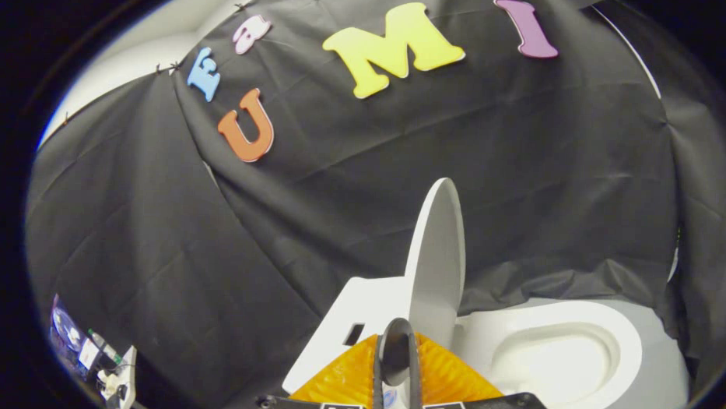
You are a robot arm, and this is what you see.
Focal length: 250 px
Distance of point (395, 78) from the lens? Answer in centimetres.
73.7 centimetres

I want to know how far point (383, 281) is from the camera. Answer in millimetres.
560 millimetres

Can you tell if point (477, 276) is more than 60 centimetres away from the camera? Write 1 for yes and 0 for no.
1

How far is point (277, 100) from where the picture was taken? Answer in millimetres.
925 millimetres

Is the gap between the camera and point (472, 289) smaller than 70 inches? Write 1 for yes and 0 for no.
1

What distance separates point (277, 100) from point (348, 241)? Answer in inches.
32.2 inches

